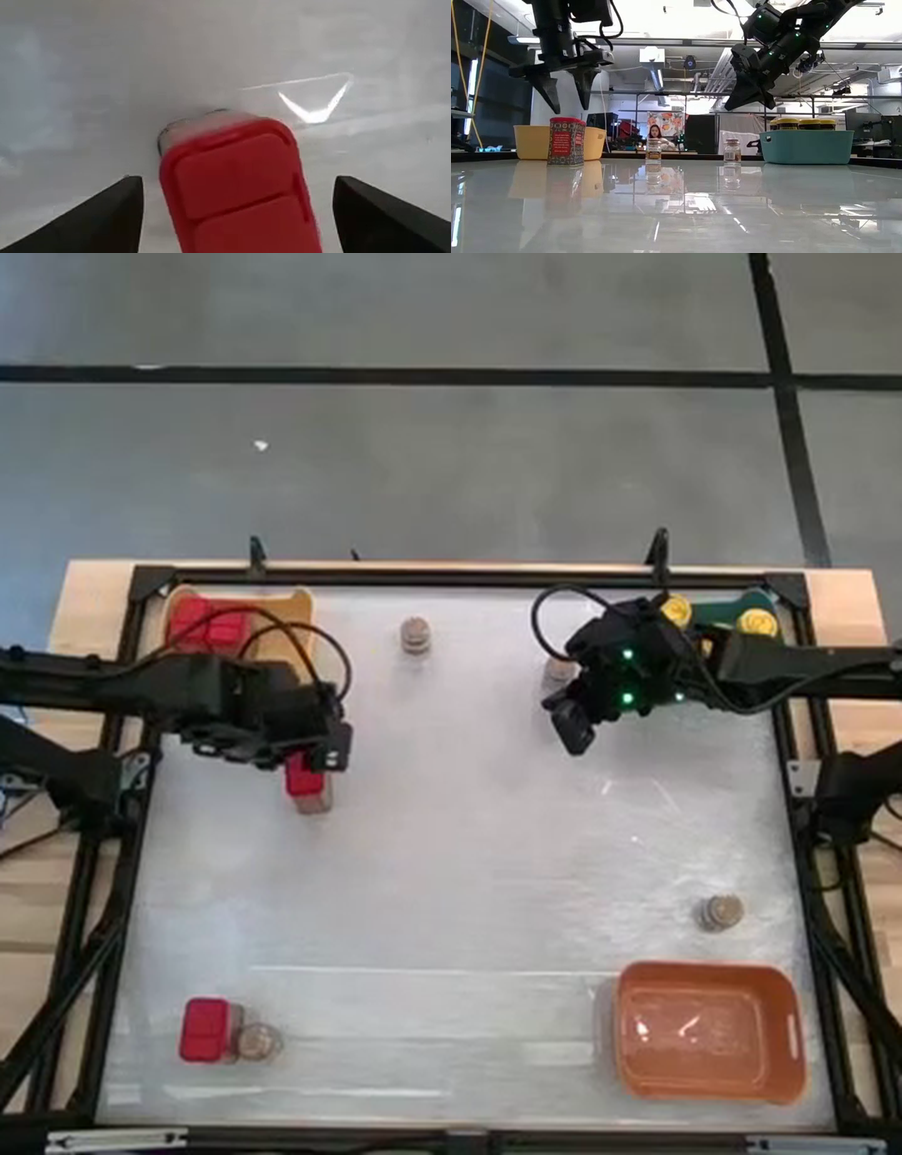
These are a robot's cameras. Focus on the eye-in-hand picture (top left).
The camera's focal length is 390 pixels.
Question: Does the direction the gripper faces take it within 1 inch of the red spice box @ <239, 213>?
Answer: Yes.

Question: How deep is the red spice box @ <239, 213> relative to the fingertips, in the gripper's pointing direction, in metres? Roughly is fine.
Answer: 0.01

